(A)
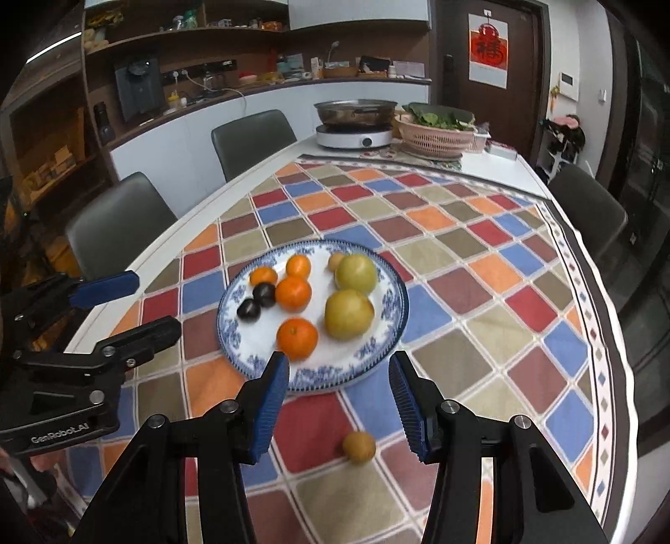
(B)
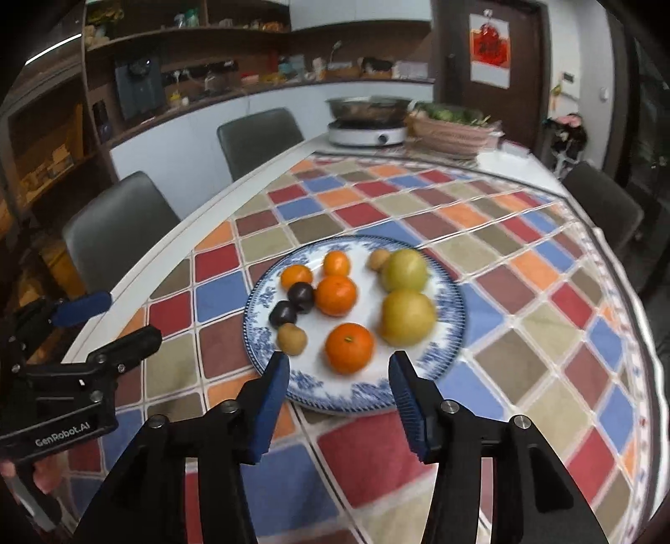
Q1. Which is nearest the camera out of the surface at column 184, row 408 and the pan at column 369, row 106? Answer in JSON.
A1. {"answer": "surface at column 184, row 408"}

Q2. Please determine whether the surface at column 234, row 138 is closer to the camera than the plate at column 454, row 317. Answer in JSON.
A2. {"answer": false}

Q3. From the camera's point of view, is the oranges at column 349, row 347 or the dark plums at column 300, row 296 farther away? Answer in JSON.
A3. {"answer": "dark plums"}

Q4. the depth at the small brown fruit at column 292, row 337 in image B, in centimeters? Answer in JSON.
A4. {"answer_cm": 21.1}

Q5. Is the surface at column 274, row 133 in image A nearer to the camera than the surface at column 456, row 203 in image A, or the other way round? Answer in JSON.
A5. {"answer": "surface at column 456, row 203 in image A"}

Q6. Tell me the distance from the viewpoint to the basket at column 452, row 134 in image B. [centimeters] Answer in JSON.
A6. {"answer_cm": 51.8}

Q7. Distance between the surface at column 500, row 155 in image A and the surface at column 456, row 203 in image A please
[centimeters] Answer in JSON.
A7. {"answer_cm": 55.6}

